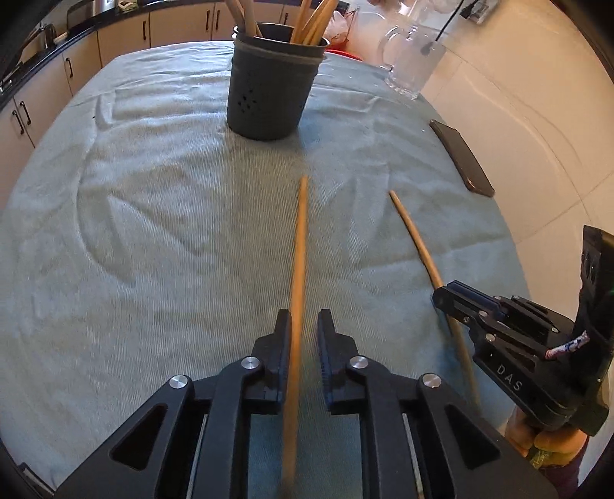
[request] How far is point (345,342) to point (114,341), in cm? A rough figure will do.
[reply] ~14 centimeters
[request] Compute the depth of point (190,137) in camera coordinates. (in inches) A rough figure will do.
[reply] ~7 inches
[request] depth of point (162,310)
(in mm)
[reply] ~123 millimeters
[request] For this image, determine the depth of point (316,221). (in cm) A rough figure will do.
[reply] ~18 centimeters
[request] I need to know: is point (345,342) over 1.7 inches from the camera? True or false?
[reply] True
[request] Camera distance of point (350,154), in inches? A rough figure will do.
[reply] ~9 inches
